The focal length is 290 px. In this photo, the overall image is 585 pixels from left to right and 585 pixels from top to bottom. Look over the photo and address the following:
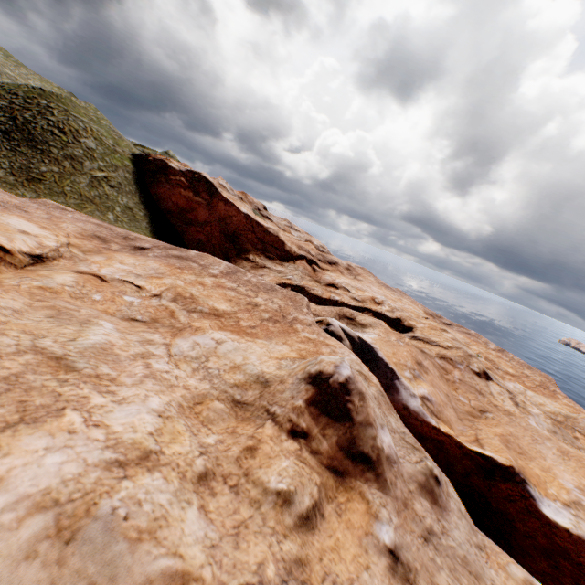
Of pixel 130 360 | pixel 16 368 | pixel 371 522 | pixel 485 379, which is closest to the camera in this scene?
pixel 16 368

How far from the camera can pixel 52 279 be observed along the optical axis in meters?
15.6

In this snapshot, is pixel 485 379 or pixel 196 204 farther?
pixel 196 204

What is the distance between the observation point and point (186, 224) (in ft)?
123

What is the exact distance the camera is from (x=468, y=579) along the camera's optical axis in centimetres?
1061

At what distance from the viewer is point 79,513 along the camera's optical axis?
6.34m

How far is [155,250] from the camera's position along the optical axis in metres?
23.9

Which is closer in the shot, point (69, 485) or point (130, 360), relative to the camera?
point (69, 485)

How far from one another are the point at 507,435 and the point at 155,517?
25.3m

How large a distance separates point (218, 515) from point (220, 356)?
7852mm

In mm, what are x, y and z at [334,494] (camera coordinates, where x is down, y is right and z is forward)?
(7214, 1482, 10422)

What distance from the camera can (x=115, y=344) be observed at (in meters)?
12.8

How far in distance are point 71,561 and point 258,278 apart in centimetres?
2038

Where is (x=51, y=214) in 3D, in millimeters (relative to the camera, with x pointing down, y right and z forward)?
(-5795, -17858, 21688)

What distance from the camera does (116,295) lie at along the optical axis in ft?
56.1

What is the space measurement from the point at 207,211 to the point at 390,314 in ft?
85.5

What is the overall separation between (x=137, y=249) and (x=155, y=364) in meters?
14.0

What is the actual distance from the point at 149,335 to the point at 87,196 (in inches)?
890

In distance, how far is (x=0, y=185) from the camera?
24.1 meters

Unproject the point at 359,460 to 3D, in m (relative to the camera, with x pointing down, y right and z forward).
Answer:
(6.69, 2.68, 11.67)

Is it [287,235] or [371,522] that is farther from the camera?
[287,235]

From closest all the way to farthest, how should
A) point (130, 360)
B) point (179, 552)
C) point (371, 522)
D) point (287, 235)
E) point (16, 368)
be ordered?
point (179, 552), point (16, 368), point (371, 522), point (130, 360), point (287, 235)

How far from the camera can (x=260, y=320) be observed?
19734 millimetres
